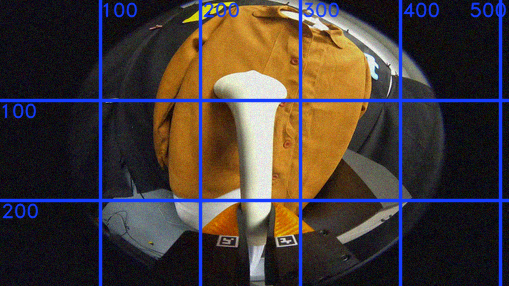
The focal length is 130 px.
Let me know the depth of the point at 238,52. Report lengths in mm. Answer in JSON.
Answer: {"result_mm": 159}
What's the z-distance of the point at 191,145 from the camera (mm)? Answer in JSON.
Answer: {"result_mm": 213}
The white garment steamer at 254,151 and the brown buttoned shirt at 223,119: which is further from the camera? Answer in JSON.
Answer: {"result": "brown buttoned shirt"}
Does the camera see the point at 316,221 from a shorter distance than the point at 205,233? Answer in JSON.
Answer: {"result": false}
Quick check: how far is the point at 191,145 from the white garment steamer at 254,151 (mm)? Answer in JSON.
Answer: {"result_mm": 151}
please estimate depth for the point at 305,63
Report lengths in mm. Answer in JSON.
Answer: {"result_mm": 172}
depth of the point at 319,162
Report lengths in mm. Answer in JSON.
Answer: {"result_mm": 244}
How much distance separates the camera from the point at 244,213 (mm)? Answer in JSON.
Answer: {"result_mm": 111}
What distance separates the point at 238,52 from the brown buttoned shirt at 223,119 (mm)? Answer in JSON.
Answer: {"result_mm": 142}
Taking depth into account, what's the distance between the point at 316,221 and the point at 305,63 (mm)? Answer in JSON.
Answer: {"result_mm": 375}
